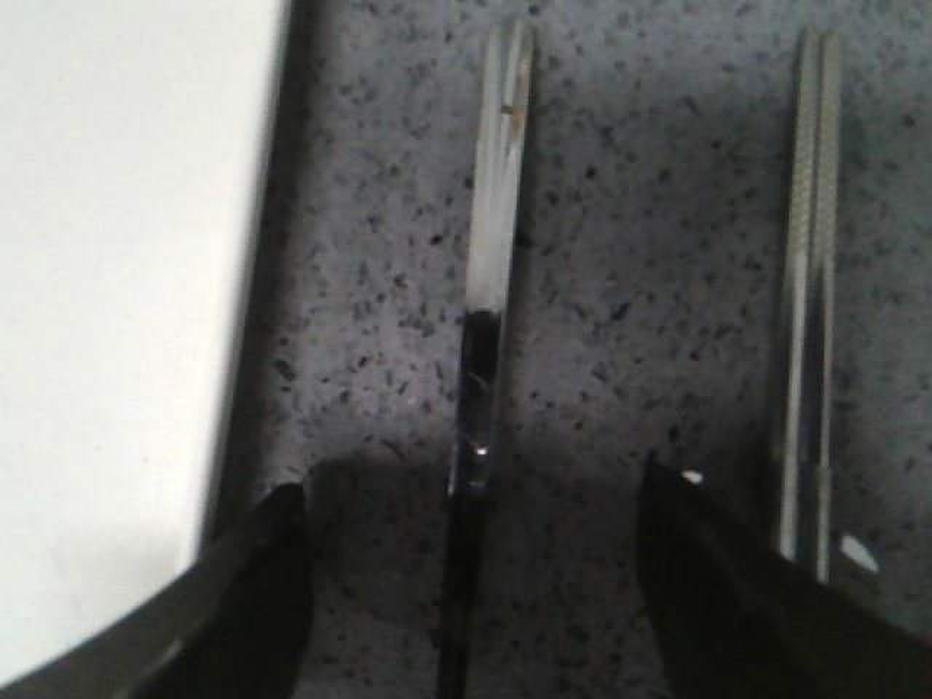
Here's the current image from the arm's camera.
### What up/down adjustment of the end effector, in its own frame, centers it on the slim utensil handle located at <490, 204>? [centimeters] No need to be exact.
5 centimeters up

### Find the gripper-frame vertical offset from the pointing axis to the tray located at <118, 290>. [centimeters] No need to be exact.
3 centimeters up

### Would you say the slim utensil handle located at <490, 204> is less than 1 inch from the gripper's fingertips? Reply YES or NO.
NO

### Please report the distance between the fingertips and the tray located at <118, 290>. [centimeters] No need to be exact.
8 centimeters

